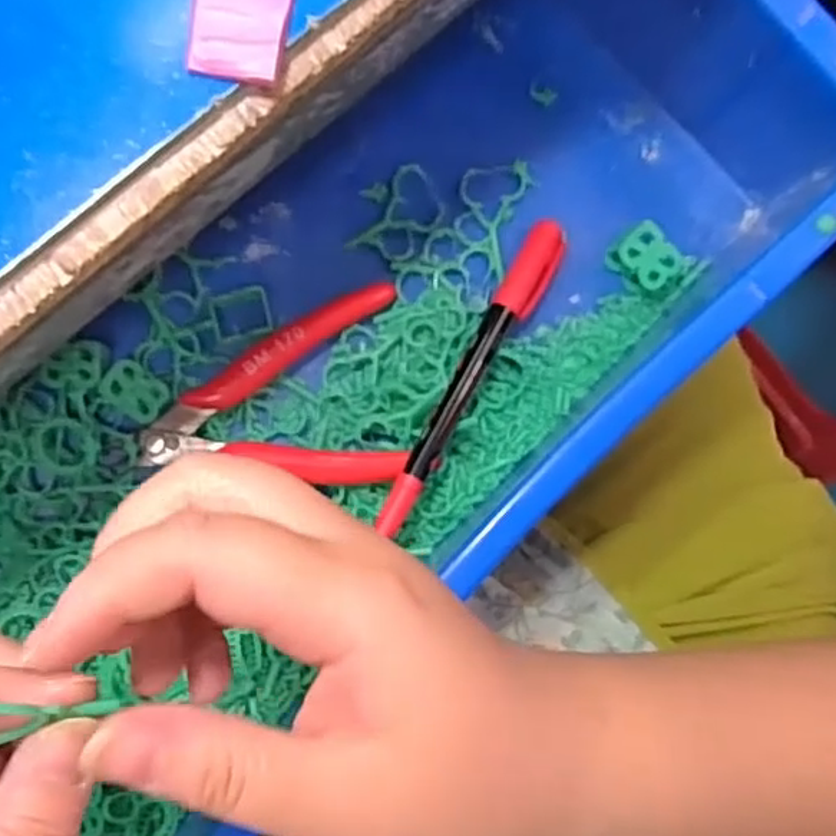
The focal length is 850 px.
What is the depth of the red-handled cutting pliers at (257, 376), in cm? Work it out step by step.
Opposite edges: (141, 453), (409, 453)
Physical size across the line of sight ≈ 10.3 cm
Apparent size = 409 - 141 = 268 px
Distance from the camera = focal length · physical size / apparent size = 850 · 10.3 / 268 = 32.7 cm
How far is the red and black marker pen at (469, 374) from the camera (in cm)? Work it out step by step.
Opposite edges: (560, 225), (378, 533)
Physical size across the line of sight ≈ 13.8 cm
Apparent size = √((560 - 378)² + (533 - 225)²) = 358 px
Distance from the camera = focal length · physical size / apparent size = 850 · 13.8 / 358 = 32.8 cm
